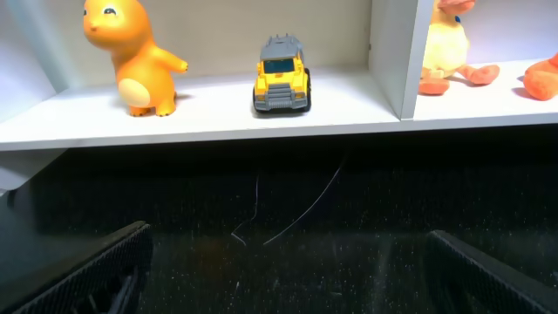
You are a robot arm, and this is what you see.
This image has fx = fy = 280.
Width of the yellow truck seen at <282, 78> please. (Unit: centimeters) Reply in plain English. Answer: About 6 cm, judging by the image.
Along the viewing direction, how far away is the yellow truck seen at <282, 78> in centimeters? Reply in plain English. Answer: It's roughly 30 cm from the lens.
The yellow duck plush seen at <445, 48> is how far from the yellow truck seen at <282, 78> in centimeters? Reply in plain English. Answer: I get 20 cm.
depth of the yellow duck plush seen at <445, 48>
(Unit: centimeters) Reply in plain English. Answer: The depth is 33 cm.
